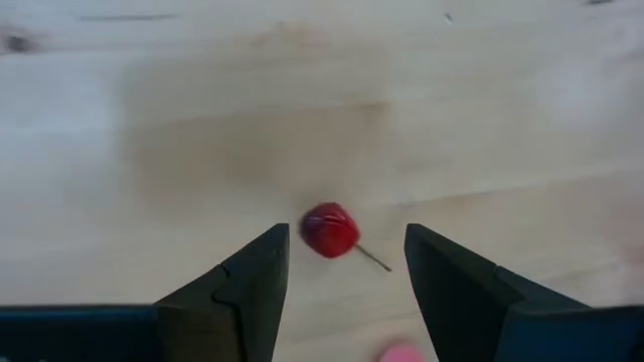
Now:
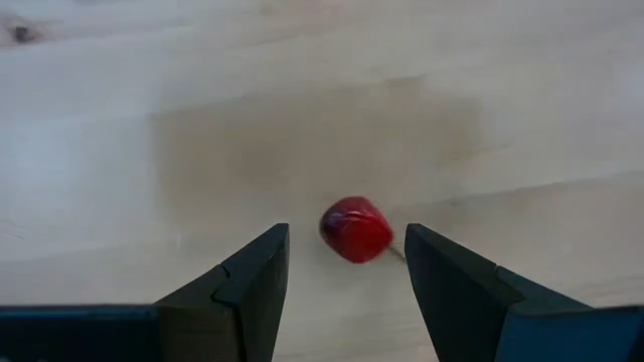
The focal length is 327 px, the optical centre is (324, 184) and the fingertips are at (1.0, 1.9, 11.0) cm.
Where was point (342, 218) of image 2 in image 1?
[321, 221]
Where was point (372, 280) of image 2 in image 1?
[342, 272]
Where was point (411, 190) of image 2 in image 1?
[371, 194]
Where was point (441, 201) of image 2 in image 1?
[393, 204]
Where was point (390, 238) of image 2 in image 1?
[358, 238]
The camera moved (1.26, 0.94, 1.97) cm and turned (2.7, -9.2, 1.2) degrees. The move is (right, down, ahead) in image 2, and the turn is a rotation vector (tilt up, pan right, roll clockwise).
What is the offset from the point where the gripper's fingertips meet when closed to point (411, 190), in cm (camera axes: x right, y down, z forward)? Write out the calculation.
Match in image 1: (371, 194)
Lens distortion: small
Corrected for the turn = (371, 194) rotated by (-2.7, 9.2, -1.2) degrees = (427, 209)
Disparity in y = 209 - 190 = 19 px
Pixels from centre = 209 - 184 = 25 px
Depth = (focal length * move down - pixels from centre * move ahead) / disparity = (327 * 0.94 - 25 * 1.97) / 19 = (307.38 - 49.25) / 19 = 258.13 / 19 = 13.6 cm
Right of the camera = (x - centre x) * depth / focal length = (411 - 324) * 13.6 / 327 = 3.6 cm
Down from the camera = (y - centre y) * depth / focal length = (190 - 184) * 13.6 / 327 = 0.2 cm
From the fingertips = (right, down, depth) - fingertips = (3.6, 0.2, 13.6) - (1.0, 1.9, 11.0) = (2.6, -1.7, 2.6) cm
Between the fingers? no
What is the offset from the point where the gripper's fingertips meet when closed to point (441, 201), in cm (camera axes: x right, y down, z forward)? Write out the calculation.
Match in image 1: (393, 204)
Lens distortion: small
Corrected for the turn = (393, 204) rotated by (-2.7, 9.2, -1.2) degrees = (451, 219)
Disparity in y = 219 - 201 = 18 px
Pixels from centre = 219 - 184 = 35 px
Depth = (focal length * move down - pixels from centre * move ahead) / disparity = (327 * 0.94 - 35 * 1.97) / 18 = (307.38 - 68.95) / 18 = 238.43 / 18 = 13.2 cm
Right of the camera = (x - centre x) * depth / focal length = (441 - 324) * 13.2 / 327 = 4.7 cm
Down from the camera = (y - centre y) * depth / focal length = (201 - 184) * 13.2 / 327 = 0.7 cm
From the fingertips = (right, down, depth) - fingertips = (4.7, 0.7, 13.2) - (1.0, 1.9, 11.0) = (3.7, -1.2, 2.2) cm
Between the fingers? no
